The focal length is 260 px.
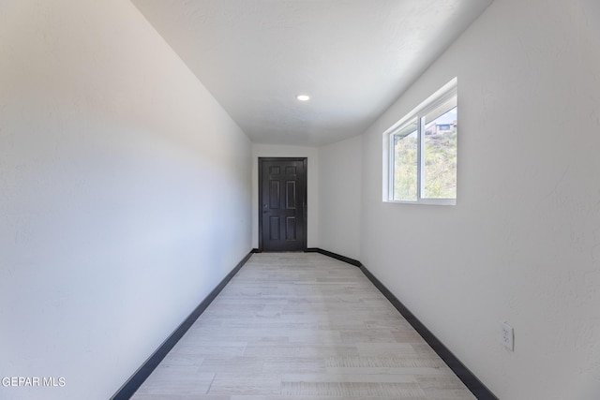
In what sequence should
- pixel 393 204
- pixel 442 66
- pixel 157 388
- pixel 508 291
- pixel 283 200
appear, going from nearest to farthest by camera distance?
pixel 508 291 < pixel 157 388 < pixel 442 66 < pixel 393 204 < pixel 283 200

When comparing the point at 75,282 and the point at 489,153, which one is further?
the point at 489,153

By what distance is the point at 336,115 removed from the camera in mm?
3199

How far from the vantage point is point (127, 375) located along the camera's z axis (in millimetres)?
1384

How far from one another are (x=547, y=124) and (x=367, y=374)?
1.60 metres

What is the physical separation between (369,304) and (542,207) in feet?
6.26

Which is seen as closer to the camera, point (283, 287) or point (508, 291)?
point (508, 291)

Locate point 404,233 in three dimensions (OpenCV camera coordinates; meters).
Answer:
(0.99, 0.32, 2.45)

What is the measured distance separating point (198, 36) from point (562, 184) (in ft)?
6.61

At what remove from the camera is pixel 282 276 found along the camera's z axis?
11.8ft

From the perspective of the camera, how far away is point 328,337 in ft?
6.61

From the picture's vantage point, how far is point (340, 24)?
152 cm

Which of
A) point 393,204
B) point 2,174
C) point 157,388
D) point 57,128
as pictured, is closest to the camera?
point 2,174

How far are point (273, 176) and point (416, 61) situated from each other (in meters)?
3.66

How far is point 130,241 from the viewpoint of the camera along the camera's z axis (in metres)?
1.42

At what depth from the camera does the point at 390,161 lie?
3.13 metres

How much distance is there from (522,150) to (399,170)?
1.74 m

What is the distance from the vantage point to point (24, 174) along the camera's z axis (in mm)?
887

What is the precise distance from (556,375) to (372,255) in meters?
2.44

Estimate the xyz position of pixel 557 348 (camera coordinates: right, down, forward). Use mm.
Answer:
(989, 573, 997)

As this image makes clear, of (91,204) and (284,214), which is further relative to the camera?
(284,214)

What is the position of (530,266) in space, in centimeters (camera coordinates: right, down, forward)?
(99, 29, 112)

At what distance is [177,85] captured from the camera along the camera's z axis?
1916mm
